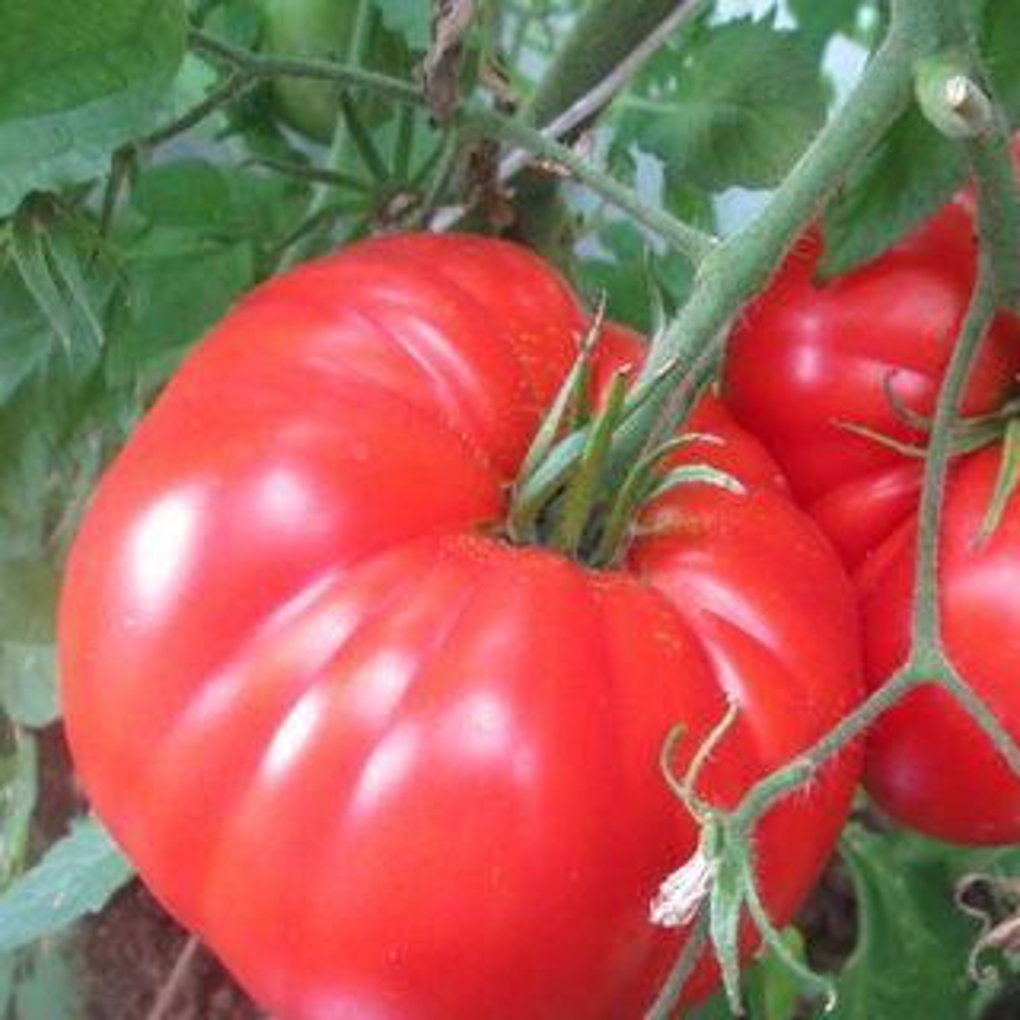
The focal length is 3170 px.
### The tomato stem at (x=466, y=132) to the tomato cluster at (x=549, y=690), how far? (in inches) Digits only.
4

